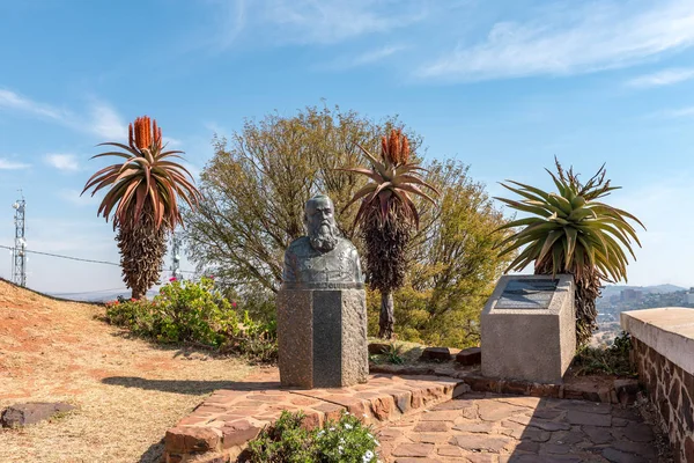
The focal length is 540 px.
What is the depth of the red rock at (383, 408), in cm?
547.3
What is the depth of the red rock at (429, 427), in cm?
533.8
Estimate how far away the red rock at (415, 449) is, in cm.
471.5
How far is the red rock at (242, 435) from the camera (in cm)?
435.9
